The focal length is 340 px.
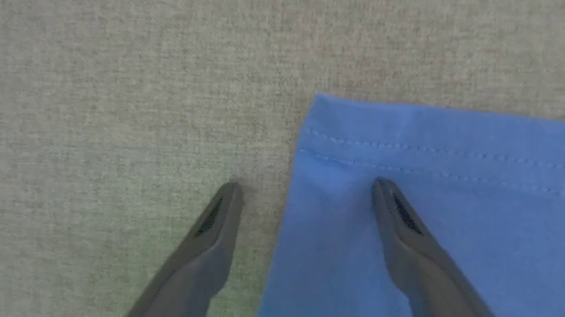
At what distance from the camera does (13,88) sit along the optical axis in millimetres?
138

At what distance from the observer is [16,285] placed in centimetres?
14.0

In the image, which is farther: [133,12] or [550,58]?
[133,12]

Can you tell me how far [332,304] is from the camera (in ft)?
0.378

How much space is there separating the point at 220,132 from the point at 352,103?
4.9cm

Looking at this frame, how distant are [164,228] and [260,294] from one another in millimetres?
44

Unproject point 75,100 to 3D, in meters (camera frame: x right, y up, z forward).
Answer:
(-0.081, 0.023, 0.133)

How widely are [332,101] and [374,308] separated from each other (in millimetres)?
73

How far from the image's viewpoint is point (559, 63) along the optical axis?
0.343 ft

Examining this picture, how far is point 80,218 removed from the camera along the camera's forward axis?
0.441 feet

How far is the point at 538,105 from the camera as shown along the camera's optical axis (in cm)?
10.5

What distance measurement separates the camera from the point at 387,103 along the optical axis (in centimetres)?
11.2

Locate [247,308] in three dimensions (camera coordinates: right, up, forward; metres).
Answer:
(-0.013, -0.056, 0.124)

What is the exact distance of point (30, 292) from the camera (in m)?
0.139

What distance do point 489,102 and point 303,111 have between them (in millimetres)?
62

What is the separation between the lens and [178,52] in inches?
4.91

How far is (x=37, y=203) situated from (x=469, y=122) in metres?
0.168

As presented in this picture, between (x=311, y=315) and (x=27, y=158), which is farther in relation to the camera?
(x=27, y=158)

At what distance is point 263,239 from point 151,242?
4.4cm

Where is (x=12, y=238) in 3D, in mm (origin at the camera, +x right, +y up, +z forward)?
(-114, -34, 140)
